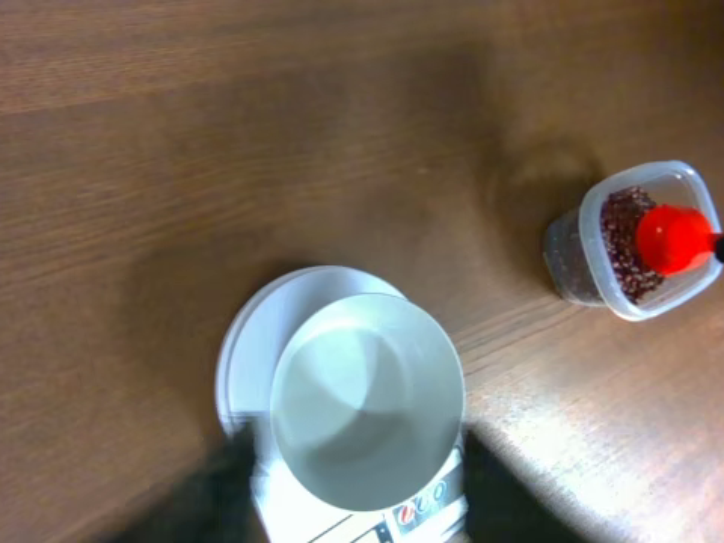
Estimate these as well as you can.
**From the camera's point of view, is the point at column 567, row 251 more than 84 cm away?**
no

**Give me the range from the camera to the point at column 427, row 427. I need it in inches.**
12.2 in from the camera.

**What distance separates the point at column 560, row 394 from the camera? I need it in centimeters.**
I'd estimate 43.7 cm.

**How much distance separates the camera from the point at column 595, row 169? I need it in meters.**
Looks like 0.495 m.

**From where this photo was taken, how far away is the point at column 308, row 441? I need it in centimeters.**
Roughly 30.1 cm.

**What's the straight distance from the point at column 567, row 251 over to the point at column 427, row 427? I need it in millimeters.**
It's about 205 mm.

